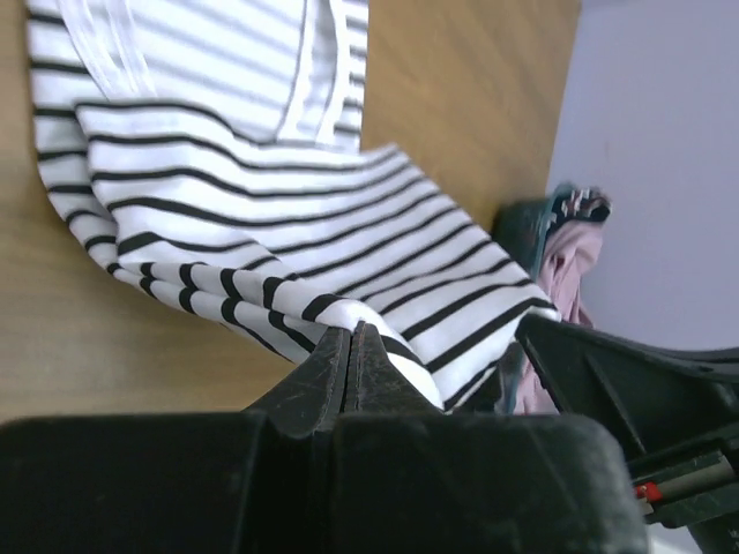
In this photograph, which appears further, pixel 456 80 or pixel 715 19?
pixel 715 19

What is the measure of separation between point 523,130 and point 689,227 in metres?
0.30

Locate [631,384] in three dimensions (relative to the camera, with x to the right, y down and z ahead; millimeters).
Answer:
(119, 47, 207)

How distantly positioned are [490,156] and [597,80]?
388 mm

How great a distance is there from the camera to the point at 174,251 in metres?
0.21

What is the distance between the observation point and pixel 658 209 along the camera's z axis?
715mm

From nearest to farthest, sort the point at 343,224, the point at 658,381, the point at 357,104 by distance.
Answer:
the point at 658,381
the point at 343,224
the point at 357,104

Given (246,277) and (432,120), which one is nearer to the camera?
(246,277)

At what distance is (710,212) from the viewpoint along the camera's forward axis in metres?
0.68

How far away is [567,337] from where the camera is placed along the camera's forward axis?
8.61 inches

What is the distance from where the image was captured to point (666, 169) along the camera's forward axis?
0.72 m

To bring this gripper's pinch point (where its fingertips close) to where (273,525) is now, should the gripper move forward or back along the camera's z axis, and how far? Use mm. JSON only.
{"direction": "back", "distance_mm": 103}

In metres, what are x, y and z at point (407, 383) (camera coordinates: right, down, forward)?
(0.007, 0.021, 0.093)

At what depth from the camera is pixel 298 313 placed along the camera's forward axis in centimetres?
15.7

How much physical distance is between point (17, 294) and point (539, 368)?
0.800 feet

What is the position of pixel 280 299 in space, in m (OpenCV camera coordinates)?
(-0.034, 0.006, 0.164)

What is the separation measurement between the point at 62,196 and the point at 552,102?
76.8 cm

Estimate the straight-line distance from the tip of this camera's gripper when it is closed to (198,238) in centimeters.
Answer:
11.9

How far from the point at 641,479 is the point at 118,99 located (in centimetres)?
29.3

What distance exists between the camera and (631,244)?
729mm

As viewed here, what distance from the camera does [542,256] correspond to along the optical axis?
582 millimetres

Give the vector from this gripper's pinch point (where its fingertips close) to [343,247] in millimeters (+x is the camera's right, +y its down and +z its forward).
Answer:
(-14, -40, 156)

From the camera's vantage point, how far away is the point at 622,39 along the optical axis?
789mm

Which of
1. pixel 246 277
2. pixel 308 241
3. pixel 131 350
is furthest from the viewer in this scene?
pixel 308 241

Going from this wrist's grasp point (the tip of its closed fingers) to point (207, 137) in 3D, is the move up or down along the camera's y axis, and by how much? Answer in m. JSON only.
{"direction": "up", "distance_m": 0.093}

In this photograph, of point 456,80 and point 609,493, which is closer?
point 609,493

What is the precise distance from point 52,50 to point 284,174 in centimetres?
13.3
